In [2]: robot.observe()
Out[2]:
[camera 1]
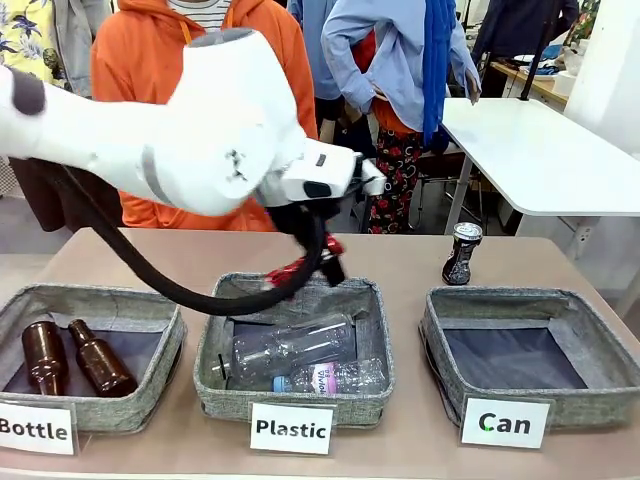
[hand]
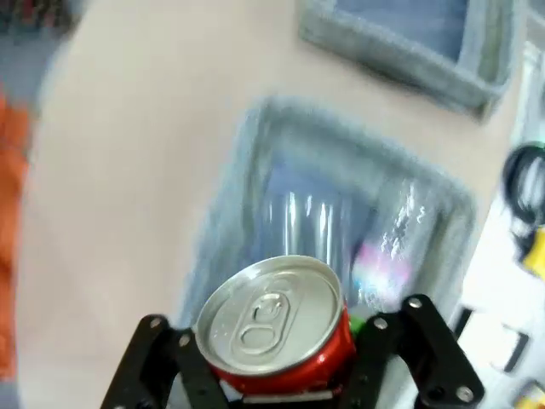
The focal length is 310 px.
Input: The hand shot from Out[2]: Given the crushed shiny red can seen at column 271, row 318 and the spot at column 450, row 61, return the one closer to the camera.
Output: The crushed shiny red can seen at column 271, row 318 is closer.
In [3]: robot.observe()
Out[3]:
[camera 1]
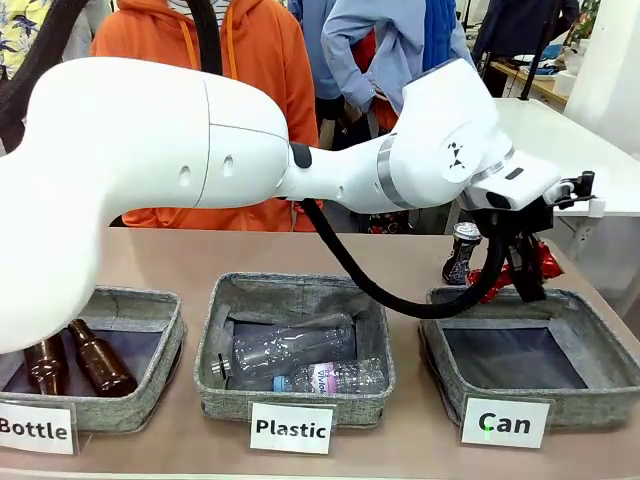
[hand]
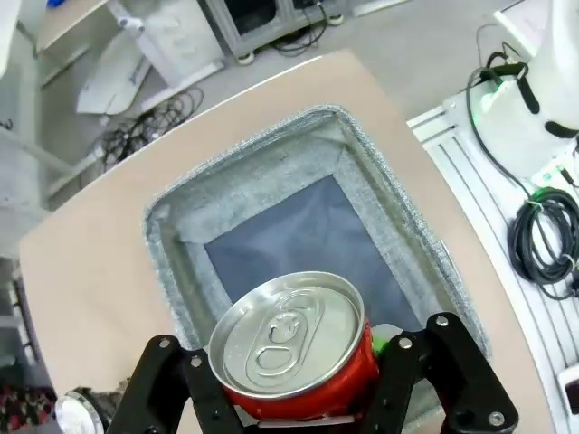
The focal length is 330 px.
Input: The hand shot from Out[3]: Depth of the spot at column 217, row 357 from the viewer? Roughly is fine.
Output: Approximately 0.10 metres.
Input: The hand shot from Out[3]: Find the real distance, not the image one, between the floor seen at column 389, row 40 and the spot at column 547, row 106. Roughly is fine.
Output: I'd say 1.27 metres.
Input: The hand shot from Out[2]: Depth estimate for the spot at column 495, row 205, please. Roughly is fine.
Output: It's roughly 0.44 metres from the lens.
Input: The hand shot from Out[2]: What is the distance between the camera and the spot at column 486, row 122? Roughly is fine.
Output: That's 0.30 metres.
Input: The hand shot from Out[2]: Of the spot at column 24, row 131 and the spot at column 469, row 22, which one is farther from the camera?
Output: Farther: the spot at column 24, row 131
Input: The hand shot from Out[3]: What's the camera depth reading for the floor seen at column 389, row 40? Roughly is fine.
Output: It's about 1.33 metres away.
